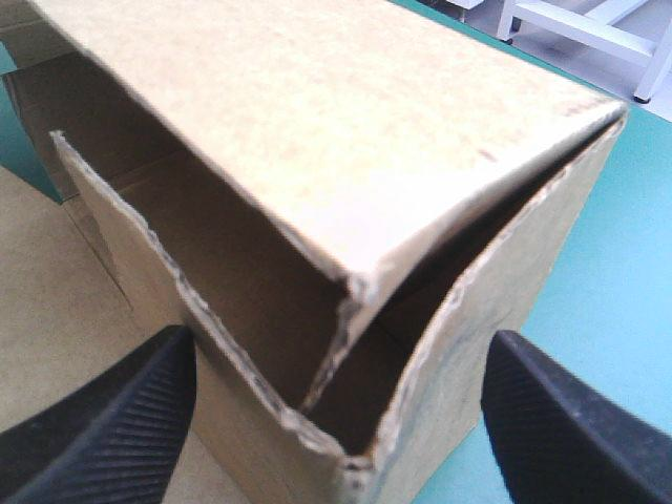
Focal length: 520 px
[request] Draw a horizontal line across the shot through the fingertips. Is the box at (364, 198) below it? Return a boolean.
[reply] False
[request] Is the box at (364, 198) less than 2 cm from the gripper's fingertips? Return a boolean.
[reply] False
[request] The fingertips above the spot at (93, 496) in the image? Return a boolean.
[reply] True
